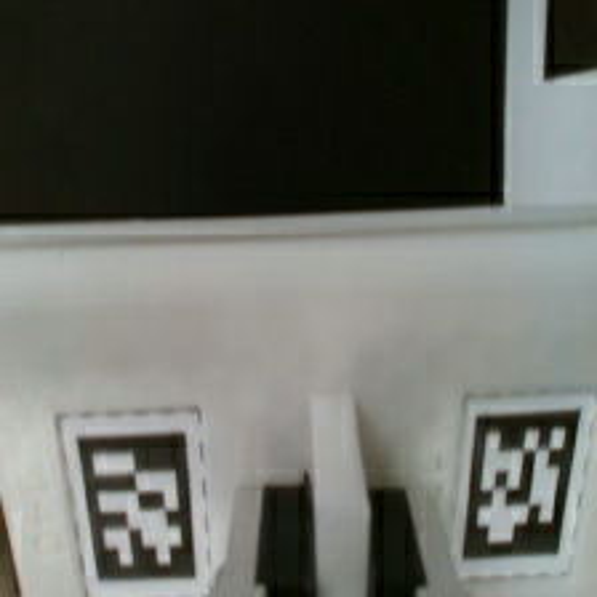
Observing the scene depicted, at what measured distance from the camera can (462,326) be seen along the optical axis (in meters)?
0.071

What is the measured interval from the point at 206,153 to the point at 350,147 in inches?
1.64

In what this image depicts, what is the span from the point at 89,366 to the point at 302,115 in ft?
0.231

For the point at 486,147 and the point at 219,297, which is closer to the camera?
the point at 219,297

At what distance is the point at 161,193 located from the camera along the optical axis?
0.401 feet

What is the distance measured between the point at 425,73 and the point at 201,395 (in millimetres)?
83

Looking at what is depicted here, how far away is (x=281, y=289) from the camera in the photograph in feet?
0.227

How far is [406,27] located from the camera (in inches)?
4.64

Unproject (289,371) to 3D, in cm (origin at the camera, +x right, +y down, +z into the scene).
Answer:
(-0.2, 0.8, 7.2)

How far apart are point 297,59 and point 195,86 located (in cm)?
2.9

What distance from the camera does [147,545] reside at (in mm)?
79

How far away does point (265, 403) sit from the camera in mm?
74

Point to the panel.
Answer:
[334, 441]

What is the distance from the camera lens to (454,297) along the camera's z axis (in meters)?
0.070

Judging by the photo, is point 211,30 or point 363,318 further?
point 211,30

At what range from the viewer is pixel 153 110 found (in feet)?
0.388

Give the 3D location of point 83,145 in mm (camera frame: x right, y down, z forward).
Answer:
(-61, -23, 119)
